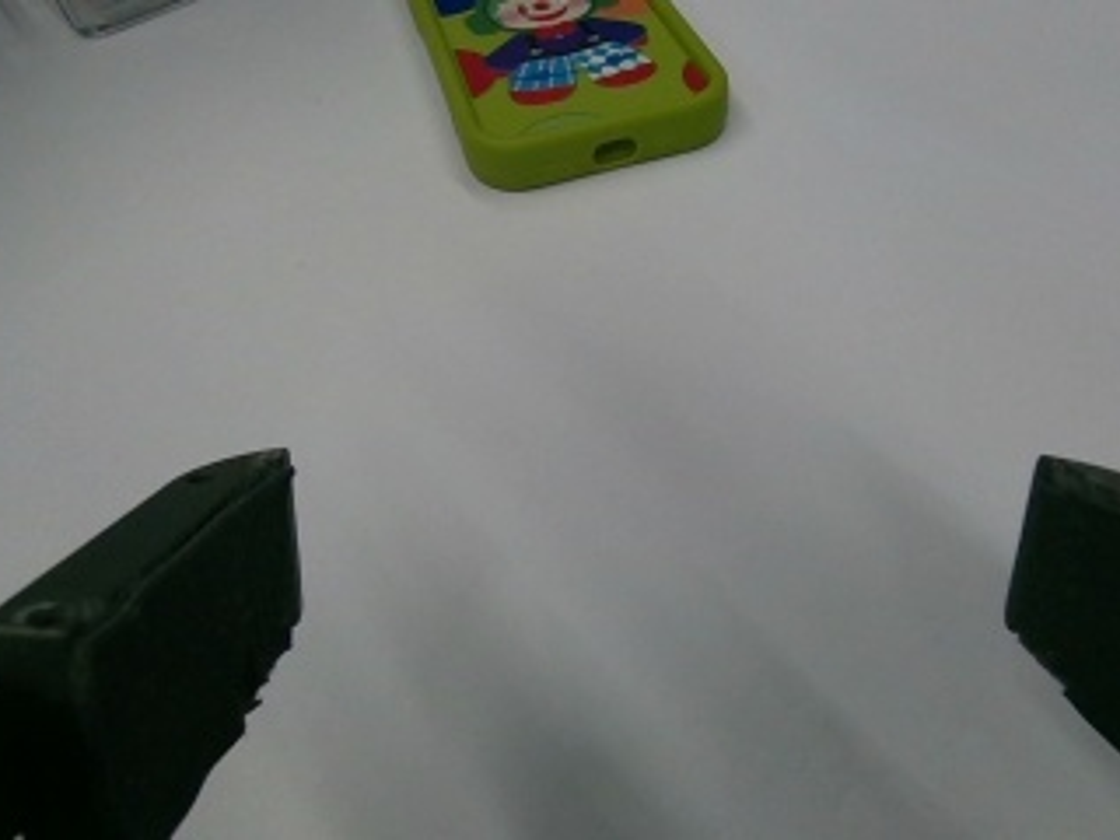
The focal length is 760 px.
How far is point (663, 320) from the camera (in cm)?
17.5
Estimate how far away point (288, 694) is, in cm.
13.2
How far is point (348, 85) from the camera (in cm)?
24.0
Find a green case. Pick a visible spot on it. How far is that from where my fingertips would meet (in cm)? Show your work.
Where the fingertips would meet: at (637, 464), depth ~ 11.2 cm
Green case: at (579, 78), depth ~ 21.3 cm
Forward = object depth - fingertip depth = 21.3 - 11.2 = 10.1 cm
Right of the fingertips ~ -0.8 cm
Down from the fingertips ~ -10.2 cm
Straight-line distance = sqrt(forward**2 + right**2 + down**2) = sqrt(10.1**2 + (-0.8)**2 + (-10.2)**2) = 14.4 cm
